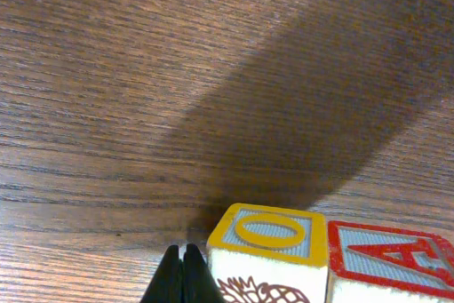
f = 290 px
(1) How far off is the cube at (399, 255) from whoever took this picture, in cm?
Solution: 7.7
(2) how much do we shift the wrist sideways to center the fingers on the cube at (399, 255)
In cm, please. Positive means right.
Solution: 5.8
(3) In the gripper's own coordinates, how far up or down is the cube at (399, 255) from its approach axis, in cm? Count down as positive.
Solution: -1.5
